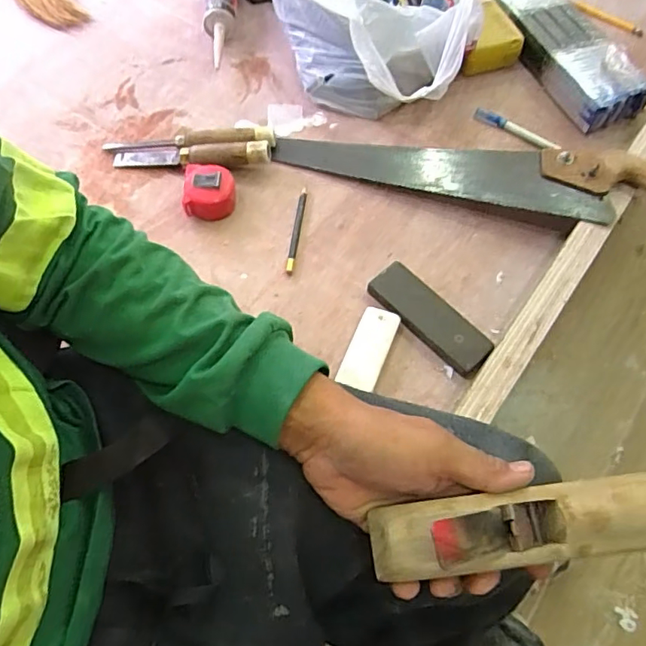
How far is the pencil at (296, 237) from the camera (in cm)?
65.4
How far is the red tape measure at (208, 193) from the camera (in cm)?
66.1
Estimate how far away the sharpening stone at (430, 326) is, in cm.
59.9
